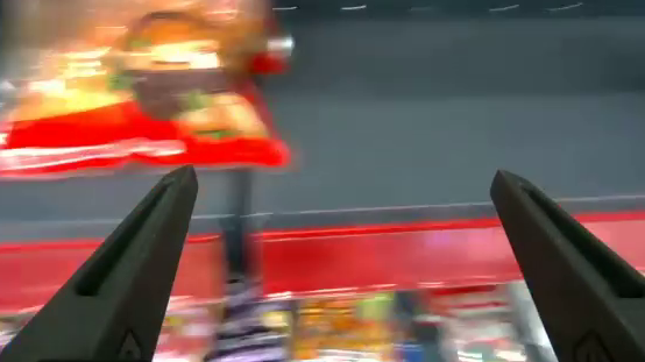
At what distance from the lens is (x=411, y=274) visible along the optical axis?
225 millimetres

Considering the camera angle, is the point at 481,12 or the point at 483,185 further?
the point at 481,12

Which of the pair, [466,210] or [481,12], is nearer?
[466,210]

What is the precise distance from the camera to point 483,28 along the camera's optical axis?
0.406 metres

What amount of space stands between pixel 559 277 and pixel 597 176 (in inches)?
7.75

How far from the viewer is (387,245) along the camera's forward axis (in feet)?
0.707

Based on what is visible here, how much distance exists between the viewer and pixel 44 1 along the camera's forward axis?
246 millimetres

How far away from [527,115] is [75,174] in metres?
0.319

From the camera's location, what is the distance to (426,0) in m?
0.420

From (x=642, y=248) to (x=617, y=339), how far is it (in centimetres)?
20.5

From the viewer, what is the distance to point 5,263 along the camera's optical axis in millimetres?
196

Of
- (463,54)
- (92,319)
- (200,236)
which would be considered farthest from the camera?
(463,54)

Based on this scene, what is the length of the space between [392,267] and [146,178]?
15.8 cm

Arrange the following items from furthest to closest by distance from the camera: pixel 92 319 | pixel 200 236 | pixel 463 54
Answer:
pixel 463 54, pixel 200 236, pixel 92 319

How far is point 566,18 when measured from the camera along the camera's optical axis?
0.436m

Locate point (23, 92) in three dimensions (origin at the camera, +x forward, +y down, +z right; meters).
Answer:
(0.240, -0.056, -0.190)

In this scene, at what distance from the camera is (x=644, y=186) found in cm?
23.9

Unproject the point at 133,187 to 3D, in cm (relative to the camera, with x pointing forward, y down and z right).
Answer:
(22.5, 0.4, -11.3)

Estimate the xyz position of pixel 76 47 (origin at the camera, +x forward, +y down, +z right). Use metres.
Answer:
(0.239, -0.084, -0.155)

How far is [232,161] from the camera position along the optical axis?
23.7 cm

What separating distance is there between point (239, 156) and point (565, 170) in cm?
21.1

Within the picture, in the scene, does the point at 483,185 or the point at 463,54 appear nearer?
the point at 483,185

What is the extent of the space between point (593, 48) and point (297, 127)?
31.7cm
